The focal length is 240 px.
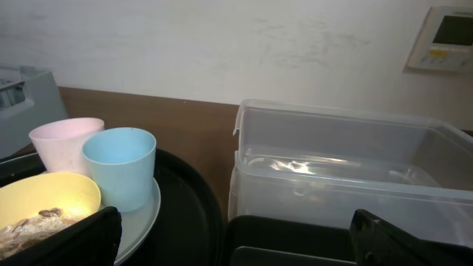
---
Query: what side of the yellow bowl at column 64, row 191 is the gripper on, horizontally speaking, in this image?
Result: Right
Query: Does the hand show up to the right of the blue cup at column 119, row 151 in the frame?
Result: Yes
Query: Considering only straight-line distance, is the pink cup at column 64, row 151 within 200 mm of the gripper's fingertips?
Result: No
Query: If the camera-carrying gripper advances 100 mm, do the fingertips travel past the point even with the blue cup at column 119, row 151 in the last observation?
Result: No
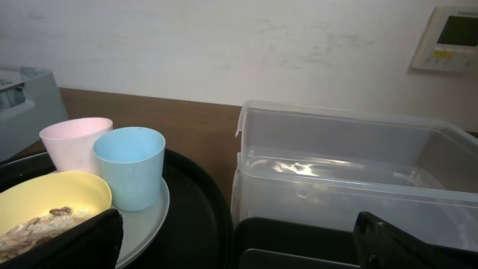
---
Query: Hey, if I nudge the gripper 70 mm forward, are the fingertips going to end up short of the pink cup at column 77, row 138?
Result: Yes
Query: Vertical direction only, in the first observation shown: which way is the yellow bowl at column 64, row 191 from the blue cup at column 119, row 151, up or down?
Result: Down
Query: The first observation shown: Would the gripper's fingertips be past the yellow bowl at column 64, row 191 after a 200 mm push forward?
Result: Yes
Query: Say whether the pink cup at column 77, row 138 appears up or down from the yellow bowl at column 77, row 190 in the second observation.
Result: Up
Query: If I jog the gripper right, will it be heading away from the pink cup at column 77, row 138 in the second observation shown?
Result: Yes
